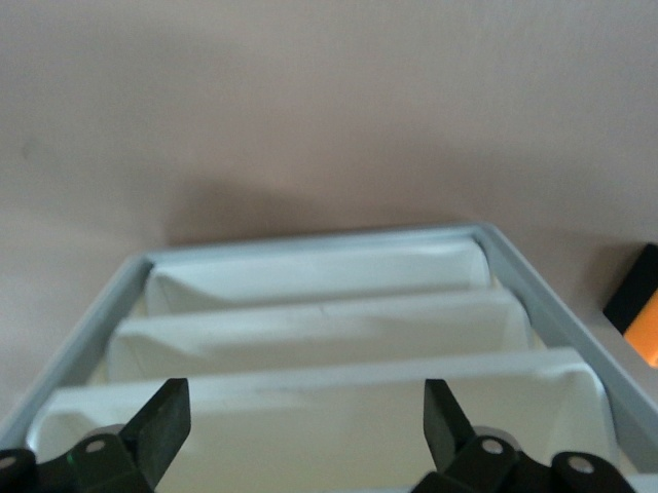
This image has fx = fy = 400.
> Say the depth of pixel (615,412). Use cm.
Its depth is about 16.5 cm.
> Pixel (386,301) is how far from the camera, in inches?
Its depth is about 9.9 in.
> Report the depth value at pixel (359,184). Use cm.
30.0 cm or so.
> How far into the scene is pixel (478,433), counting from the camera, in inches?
About 5.0 in from the camera.
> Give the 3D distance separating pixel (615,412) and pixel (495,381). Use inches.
My estimate is 1.9 in.
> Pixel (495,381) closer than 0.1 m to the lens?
No
